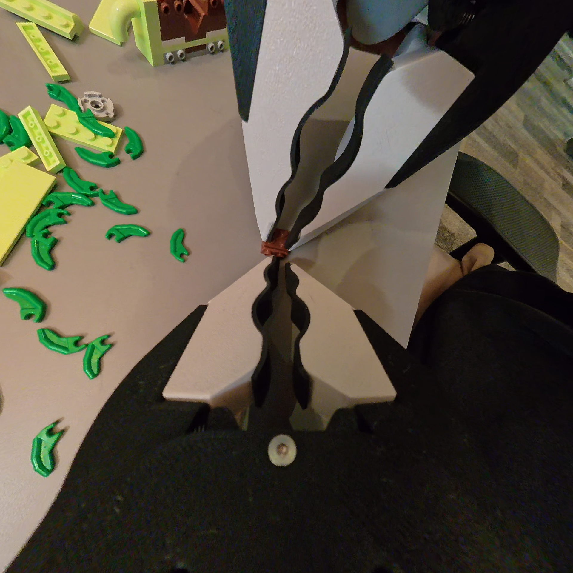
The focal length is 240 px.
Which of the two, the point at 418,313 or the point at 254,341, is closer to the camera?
the point at 254,341

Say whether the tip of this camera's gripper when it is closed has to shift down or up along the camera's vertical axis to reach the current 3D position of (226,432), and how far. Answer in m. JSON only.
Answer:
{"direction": "down", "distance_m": 0.047}

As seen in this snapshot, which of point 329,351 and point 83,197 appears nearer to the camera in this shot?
point 329,351

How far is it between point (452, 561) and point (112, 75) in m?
0.235

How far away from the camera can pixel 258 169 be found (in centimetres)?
10.4

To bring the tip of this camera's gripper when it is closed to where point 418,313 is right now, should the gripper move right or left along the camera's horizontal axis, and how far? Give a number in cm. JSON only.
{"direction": "right", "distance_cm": 12.6}

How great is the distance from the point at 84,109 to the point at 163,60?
0.062 m

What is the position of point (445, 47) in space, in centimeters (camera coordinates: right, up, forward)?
(4.6, 6.9, 6.9)

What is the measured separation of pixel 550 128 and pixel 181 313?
3301 millimetres

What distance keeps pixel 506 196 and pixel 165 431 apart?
1.390ft

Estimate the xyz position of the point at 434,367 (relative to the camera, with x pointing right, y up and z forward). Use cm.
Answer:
(10.7, -5.9, 17.4)

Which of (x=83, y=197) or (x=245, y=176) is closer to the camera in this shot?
(x=83, y=197)

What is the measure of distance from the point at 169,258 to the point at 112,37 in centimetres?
13.9

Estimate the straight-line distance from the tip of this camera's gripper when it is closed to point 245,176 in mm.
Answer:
65

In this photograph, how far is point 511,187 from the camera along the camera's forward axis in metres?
0.313

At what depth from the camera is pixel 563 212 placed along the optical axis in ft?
5.887

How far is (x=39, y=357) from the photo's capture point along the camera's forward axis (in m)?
0.104

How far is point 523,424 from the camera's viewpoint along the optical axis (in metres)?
0.134

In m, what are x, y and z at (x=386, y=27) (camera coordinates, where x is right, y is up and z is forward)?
(0.035, 0.091, 0.084)

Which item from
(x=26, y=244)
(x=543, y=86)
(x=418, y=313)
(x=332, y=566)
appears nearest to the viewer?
(x=332, y=566)

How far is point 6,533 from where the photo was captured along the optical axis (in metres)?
0.090

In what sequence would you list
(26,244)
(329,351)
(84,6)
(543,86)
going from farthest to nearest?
(543,86)
(84,6)
(26,244)
(329,351)

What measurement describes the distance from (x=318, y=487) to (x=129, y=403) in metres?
0.051

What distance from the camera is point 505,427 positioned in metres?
0.137

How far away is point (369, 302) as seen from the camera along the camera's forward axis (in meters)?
0.173

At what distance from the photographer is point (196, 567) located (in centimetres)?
3.7

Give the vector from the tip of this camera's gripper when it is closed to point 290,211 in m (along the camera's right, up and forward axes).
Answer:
(0.003, 0.037, 0.013)
